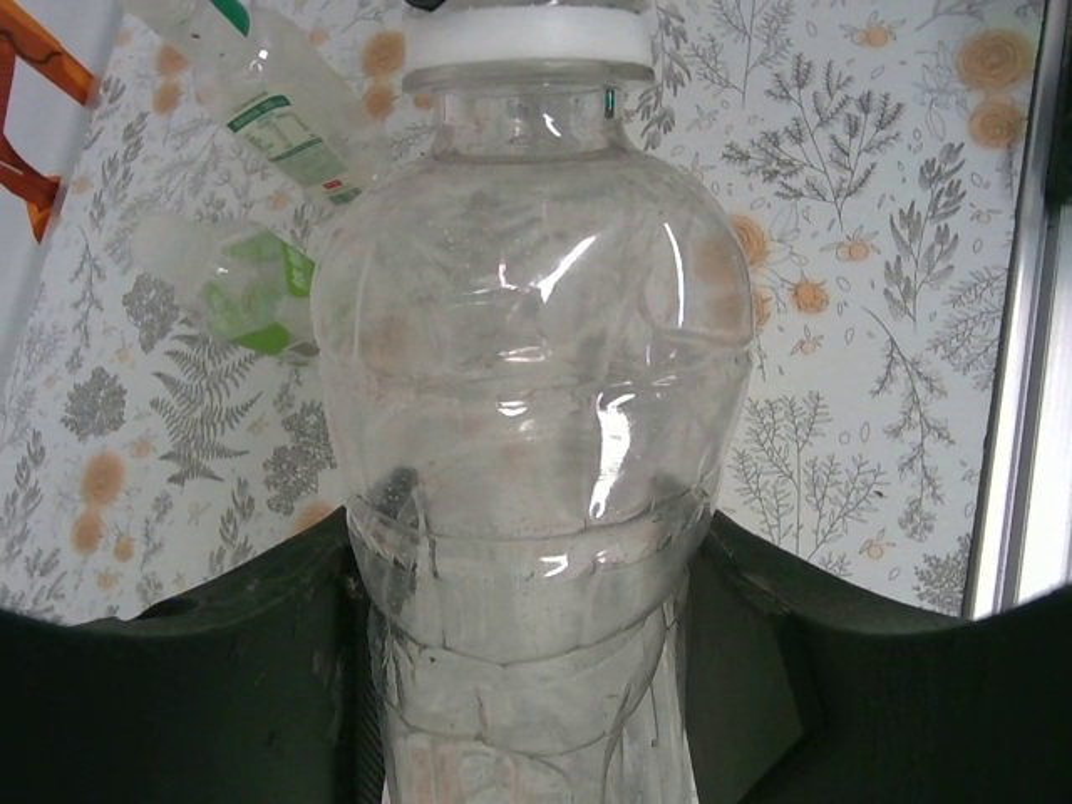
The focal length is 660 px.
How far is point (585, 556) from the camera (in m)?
0.074
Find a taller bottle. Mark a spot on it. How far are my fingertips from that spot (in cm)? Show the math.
Where the fingertips would meet: pixel (535, 486), depth ≈ 14.9 cm
Taller bottle: pixel (262, 76), depth ≈ 35.3 cm
Ahead = object depth - fingertip depth = 35.3 - 14.9 = 20.4 cm
Right of the fingertips ≈ -14.7 cm
Down from the fingertips ≈ -19.7 cm
Total distance = √(ahead² + right² + down²) = √(20.4² + (-14.7)² + (-19.7)²) = 31.9 cm
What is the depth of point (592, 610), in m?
0.077
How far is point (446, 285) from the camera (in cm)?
7.2
